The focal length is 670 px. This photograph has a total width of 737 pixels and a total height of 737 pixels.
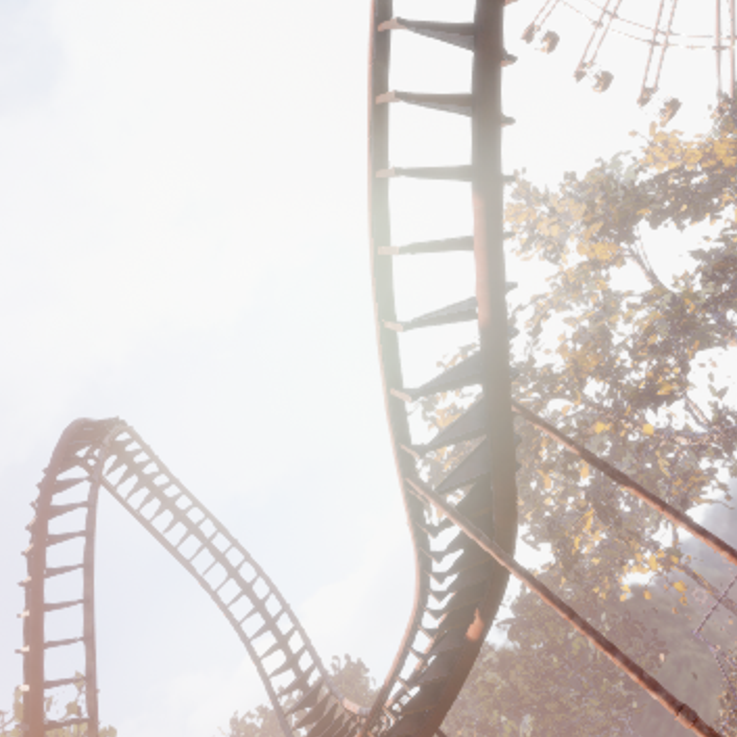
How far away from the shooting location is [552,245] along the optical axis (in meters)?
64.5

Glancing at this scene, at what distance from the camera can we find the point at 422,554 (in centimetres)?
1202

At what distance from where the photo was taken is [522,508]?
82.5 metres

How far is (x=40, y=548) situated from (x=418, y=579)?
11.4 meters

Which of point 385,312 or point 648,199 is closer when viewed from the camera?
point 385,312

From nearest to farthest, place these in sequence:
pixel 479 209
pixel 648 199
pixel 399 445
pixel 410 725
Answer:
pixel 479 209, pixel 399 445, pixel 410 725, pixel 648 199

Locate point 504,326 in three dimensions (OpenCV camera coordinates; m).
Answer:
(1.68, -0.61, 8.91)

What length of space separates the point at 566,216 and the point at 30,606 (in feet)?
183

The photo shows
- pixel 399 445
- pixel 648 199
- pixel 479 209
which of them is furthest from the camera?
pixel 648 199

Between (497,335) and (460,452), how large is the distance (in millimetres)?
42371

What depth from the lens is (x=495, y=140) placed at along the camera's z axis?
8.28 meters

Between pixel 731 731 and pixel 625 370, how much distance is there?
2450cm

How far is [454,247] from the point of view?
8.56 m

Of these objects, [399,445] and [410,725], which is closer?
[399,445]

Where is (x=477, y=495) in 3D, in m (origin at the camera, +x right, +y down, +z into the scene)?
(1.59, 1.85, 11.22)

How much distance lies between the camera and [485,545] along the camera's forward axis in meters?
9.64

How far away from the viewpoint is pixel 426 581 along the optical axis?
42.9ft

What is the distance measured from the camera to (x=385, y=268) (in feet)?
28.4

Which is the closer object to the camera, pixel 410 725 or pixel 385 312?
pixel 385 312

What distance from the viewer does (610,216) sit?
63.4m

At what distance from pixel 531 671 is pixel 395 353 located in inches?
2985

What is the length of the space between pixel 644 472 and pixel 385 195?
71.9m

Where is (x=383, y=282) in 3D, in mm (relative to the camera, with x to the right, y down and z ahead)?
(162, -1157, 8681)
